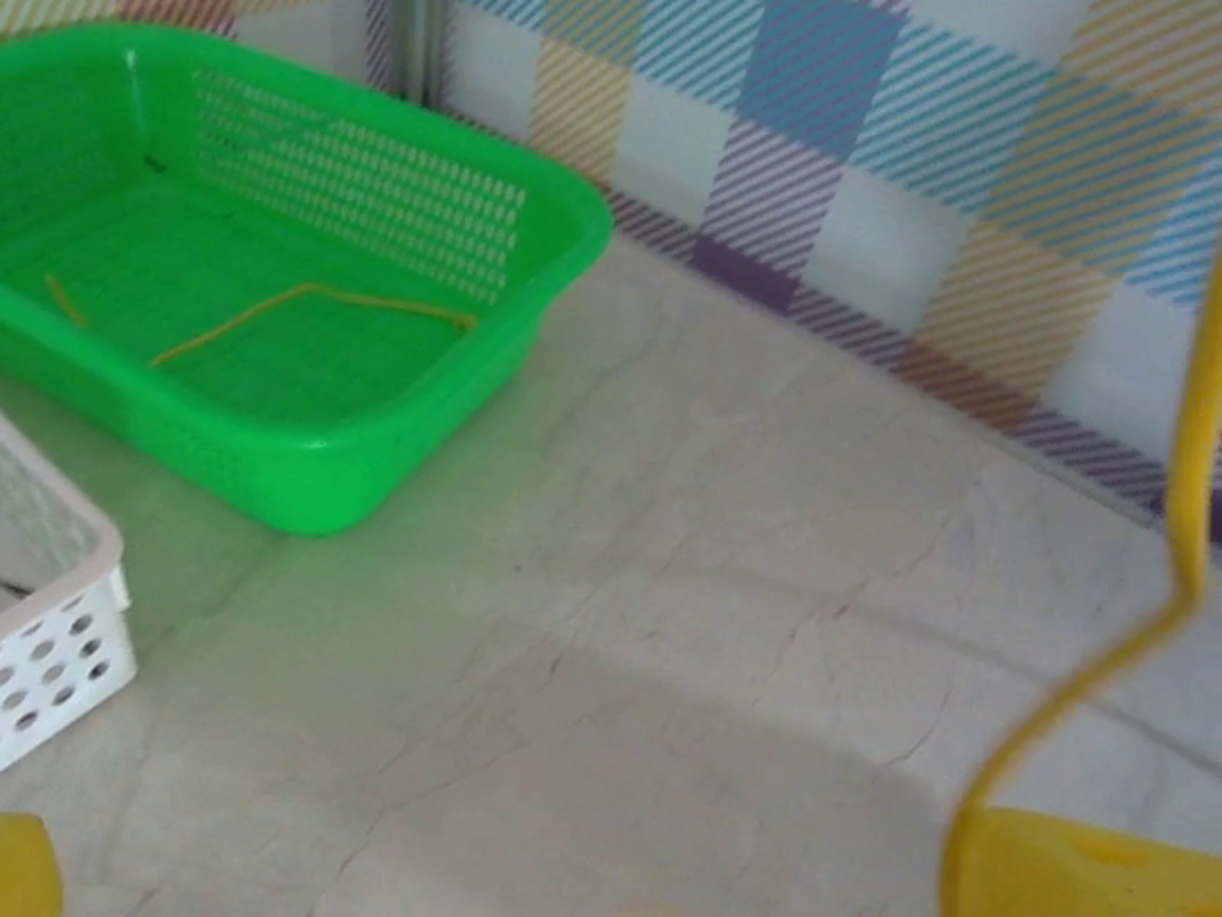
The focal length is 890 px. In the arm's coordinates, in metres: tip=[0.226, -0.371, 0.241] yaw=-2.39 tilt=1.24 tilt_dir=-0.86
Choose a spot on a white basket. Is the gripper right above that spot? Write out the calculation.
White basket: pixel (21, 670)
Spot straight below the gripper: below the image
Gap right in the image ~ -0.137 m
Gap up in the image ~ 0.131 m
Image right, in the arm's axes = (cos(yaw), sin(yaw)) = (cos(-2.39), sin(-2.39)) = (-0.731, -0.683)
Image up, in the arm's axes = (-sin(yaw), cos(yaw)) = (0.683, -0.731)
Move = gap right * image right + gap up * image up = -0.137 * (-0.731, -0.683) + 0.131 * (0.683, -0.731) = (0.190, -0.002) m
New position = tip + move = (0.226, -0.371) + (0.190, -0.002) = (0.416, -0.373) m
Distance to move = sqrt(0.190**2 + (-0.002)**2) = 0.190 m
Lined up (within 0.02 m)? 0.190 >= 0.02, so no
